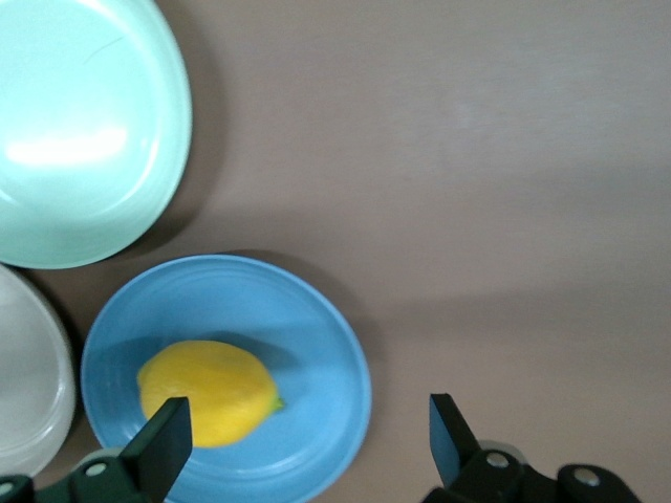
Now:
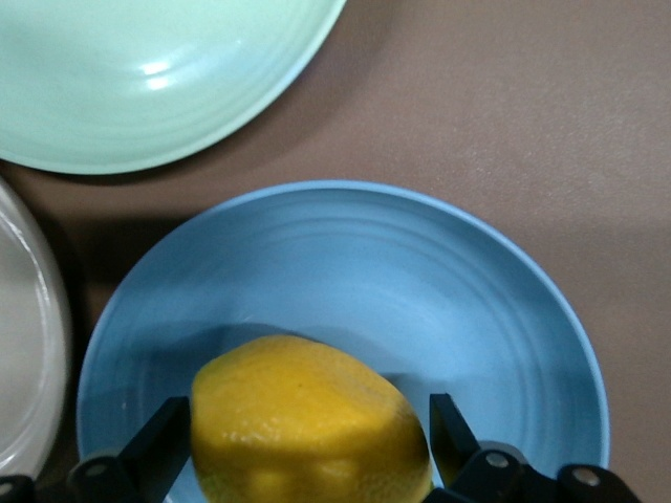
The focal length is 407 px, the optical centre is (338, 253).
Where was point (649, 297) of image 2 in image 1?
[395, 290]
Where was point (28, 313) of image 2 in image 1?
[46, 345]
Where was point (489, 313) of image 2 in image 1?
[300, 312]
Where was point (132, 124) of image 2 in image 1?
[86, 234]
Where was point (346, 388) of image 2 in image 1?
[214, 363]
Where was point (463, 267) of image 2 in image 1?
[281, 289]
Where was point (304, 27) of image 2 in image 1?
[168, 175]
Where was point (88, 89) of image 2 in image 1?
[58, 216]
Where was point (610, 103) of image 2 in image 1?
[351, 186]
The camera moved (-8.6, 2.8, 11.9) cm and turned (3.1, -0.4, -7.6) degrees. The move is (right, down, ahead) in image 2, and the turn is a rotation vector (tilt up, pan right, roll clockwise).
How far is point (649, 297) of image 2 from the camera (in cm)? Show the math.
In image 1: (395, 290)
Lens distortion: small
Corrected for the turn = (395, 290) rotated by (-3.1, 0.4, 7.6) degrees = (391, 320)
Shift in x = 391 - 649 = -258 px
Pixels from centre = 391 - 338 = 53 px
Depth = (focal length × move right - pixels from centre × move ahead) / shift = (407 × (-8.6) - 53 × 11.9) / (-258) = (-3500.2 - 630.7) / (-258) = -4130.9 / (-258) = 16.0 cm
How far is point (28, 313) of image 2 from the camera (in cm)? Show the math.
In image 1: (46, 345)
Lens distortion: small
Corrected for the turn = (46, 345) rotated by (-3.1, 0.4, 7.6) degrees = (36, 328)
Shift in y = 328 - 313 = 15 px
Pixels from centre = 328 - 253 = 75 px
Depth = (focal length × move down - pixels from centre × move ahead) / shift = (407 × 2.8 - 75 × 11.9) / 15 = (1139.6 - 892.5) / 15 = 247.1 / 15 = 16.5 cm
